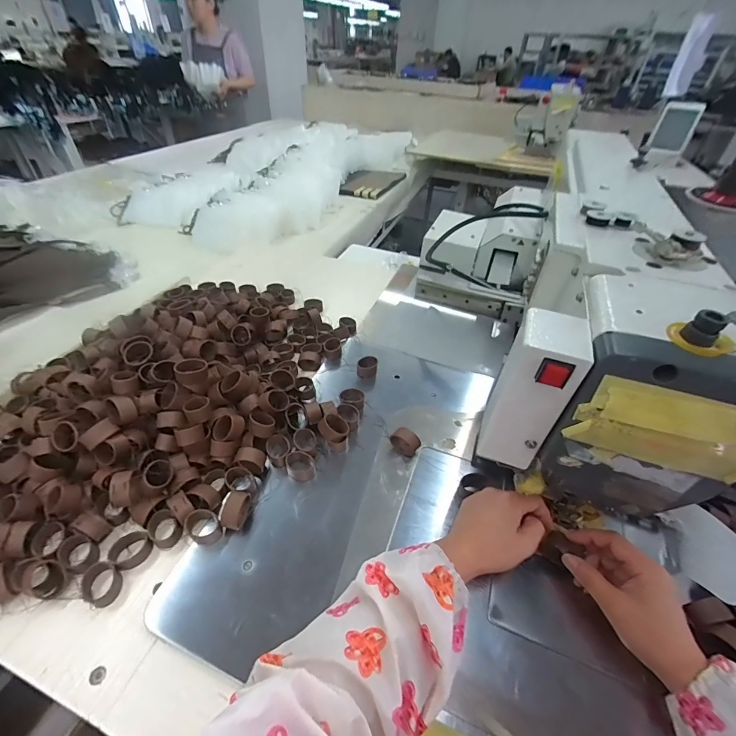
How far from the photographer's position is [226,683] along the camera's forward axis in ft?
0.96

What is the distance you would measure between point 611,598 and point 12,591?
0.54 metres

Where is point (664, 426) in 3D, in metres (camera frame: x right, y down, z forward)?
(0.189, 0.037, 0.229)

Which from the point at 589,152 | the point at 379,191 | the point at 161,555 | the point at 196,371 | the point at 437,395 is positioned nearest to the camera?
the point at 161,555

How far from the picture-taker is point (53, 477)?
1.304 ft

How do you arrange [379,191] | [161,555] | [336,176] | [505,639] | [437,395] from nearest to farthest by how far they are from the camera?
[505,639]
[161,555]
[437,395]
[336,176]
[379,191]

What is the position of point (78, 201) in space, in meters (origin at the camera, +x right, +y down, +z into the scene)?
(-0.922, -0.531, 1.147)

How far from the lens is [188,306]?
0.57 metres

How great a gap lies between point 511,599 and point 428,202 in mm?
2695

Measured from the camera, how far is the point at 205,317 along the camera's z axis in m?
0.55

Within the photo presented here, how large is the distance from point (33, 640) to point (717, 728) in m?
0.54

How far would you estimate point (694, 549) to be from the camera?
0.37 meters

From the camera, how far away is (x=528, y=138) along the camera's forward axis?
1668mm

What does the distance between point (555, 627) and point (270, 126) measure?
239.8cm

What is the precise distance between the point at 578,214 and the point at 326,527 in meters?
0.44

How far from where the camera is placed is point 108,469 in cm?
39.1

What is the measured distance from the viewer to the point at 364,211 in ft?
4.29

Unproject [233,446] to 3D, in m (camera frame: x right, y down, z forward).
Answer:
(-0.157, 0.091, 0.418)

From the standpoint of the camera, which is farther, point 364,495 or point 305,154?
point 305,154

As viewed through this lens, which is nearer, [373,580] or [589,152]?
[373,580]

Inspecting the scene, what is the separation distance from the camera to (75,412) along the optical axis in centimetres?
40.8

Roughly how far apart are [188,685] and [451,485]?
0.30 meters
